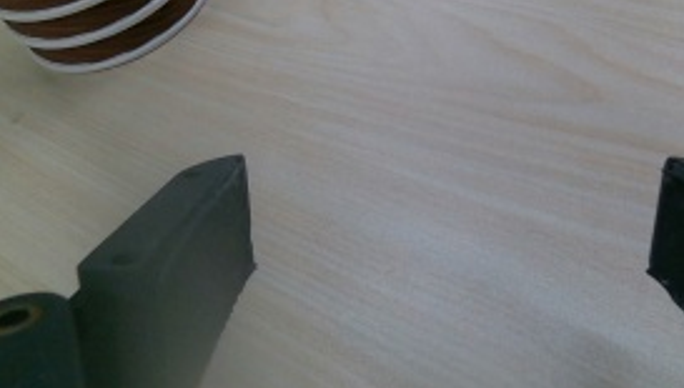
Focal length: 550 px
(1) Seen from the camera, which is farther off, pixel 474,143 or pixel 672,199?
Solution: pixel 474,143
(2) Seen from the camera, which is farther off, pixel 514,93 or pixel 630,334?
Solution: pixel 514,93
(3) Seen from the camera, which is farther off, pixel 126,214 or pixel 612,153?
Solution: pixel 126,214
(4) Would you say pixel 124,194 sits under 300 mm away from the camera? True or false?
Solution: true
